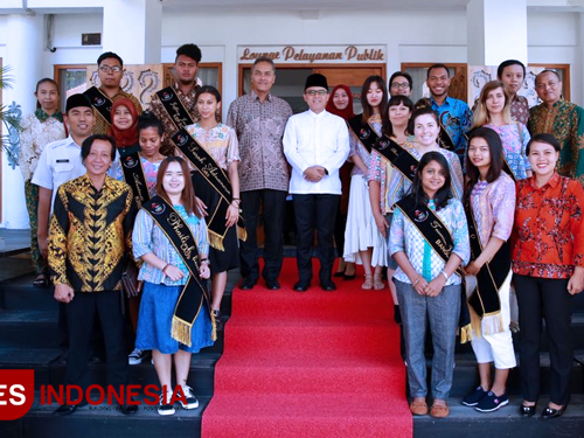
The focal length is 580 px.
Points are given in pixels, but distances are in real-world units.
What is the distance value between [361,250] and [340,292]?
32 cm

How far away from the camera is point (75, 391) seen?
117 inches

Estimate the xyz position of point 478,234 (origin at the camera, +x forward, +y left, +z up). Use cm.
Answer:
(290, -95, -8)

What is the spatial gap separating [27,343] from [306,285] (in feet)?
5.86

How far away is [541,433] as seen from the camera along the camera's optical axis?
9.20ft

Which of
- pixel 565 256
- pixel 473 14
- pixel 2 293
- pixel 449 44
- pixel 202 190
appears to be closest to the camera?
pixel 565 256

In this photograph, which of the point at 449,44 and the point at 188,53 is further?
the point at 449,44

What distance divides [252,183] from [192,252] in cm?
103

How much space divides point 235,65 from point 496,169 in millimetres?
5268

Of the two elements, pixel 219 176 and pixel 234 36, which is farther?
pixel 234 36

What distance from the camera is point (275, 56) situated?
24.6ft

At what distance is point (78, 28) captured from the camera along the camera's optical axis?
7.85 meters

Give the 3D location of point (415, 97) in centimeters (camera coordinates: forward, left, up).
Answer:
(766, -165, 163)

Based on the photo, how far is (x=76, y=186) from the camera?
2914 millimetres

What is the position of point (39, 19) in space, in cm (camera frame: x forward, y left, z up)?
(764, 332, 262)

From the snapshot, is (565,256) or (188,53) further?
(188,53)

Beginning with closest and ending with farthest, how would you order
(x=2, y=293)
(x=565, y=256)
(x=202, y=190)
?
(x=565, y=256) < (x=202, y=190) < (x=2, y=293)

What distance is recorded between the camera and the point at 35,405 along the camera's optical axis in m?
3.03

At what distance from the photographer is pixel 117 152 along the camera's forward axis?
347 cm

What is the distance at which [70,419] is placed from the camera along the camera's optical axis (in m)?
2.91

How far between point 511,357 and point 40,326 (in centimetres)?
276

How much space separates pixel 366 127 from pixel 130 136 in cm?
150

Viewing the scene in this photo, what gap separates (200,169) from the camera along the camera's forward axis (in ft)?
11.4
